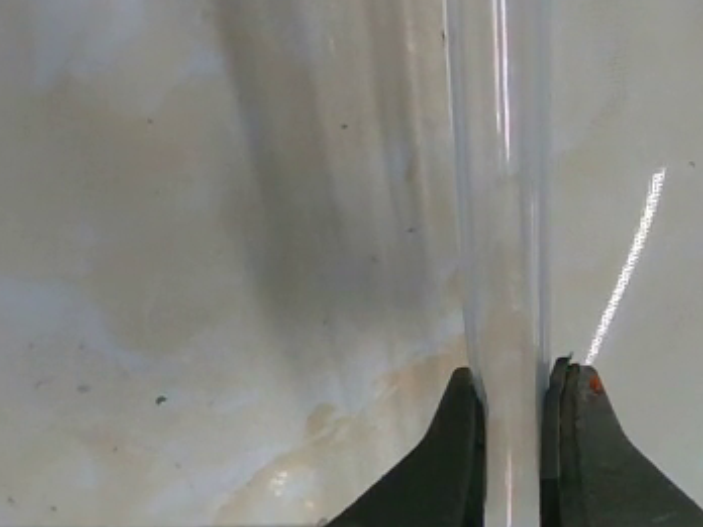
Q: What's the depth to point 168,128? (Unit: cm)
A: 13.7 centimetres
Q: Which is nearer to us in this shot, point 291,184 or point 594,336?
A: point 291,184
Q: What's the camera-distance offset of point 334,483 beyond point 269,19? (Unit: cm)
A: 4.4 centimetres
